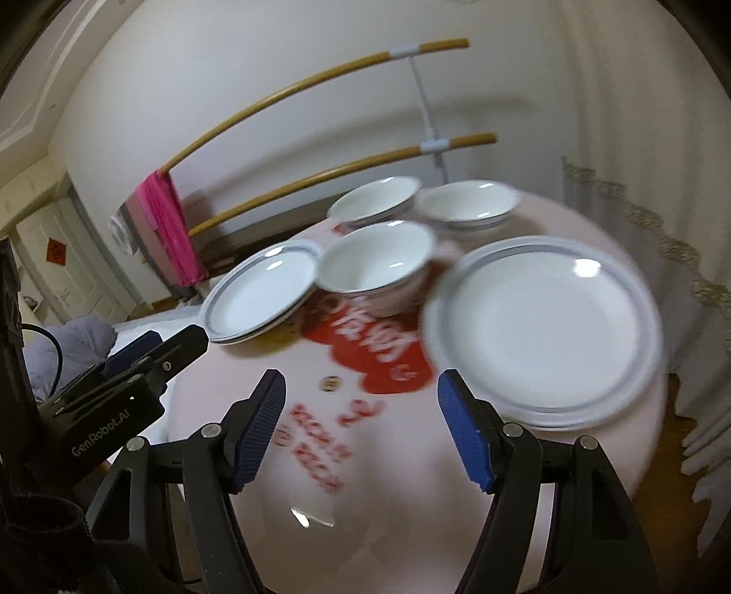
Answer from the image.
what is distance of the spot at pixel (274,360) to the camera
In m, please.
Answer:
0.29 metres
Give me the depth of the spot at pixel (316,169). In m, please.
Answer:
1.51 metres
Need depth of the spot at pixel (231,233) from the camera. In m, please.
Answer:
1.86 metres
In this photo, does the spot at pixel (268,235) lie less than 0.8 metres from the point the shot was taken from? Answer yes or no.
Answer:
No
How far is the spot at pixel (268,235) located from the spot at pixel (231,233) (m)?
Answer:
0.57 metres
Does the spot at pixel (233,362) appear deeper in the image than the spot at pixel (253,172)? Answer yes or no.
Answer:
No
